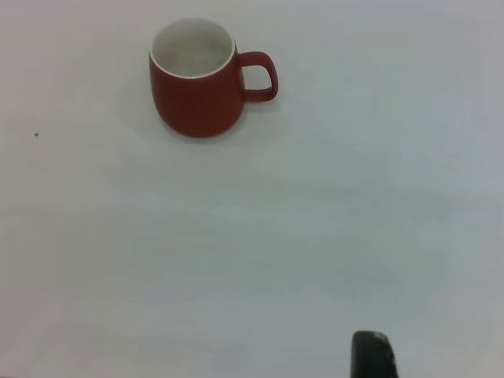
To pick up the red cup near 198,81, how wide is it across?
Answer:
approximately 10.3 centimeters
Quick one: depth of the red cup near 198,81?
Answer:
approximately 49.7 centimeters
